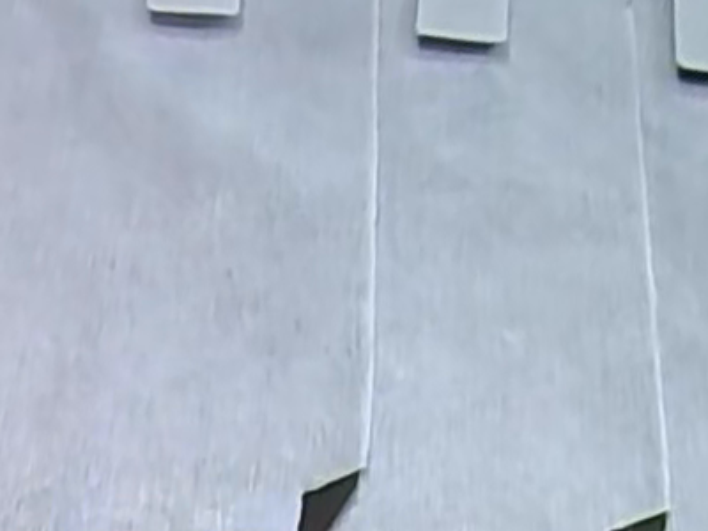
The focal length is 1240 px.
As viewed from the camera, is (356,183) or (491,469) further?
(356,183)

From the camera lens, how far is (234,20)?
24.8 cm

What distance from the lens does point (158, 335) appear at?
212mm

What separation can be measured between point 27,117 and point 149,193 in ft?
0.096

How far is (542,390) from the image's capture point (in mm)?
210

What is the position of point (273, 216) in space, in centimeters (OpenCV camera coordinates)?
(-1.5, -0.9, 22.6)

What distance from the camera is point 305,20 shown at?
0.837ft

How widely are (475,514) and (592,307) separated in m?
0.046

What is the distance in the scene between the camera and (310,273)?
0.718 feet

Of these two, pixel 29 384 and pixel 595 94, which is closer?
pixel 29 384

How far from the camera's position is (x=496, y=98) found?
0.809 feet

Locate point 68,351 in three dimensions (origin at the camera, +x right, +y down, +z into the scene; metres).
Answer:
(-0.049, 0.015, 0.210)

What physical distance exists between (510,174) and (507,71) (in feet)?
0.088

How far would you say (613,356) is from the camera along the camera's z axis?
216 millimetres

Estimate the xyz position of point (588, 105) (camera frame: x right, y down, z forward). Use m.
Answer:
(0.047, -0.032, 0.245)

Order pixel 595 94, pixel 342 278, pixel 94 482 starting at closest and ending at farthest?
pixel 94 482 < pixel 342 278 < pixel 595 94

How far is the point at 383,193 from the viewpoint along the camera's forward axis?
229mm

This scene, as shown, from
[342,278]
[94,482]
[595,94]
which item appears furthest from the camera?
[595,94]

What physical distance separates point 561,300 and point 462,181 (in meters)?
0.031

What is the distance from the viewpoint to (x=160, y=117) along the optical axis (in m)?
0.235

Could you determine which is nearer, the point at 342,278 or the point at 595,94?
the point at 342,278
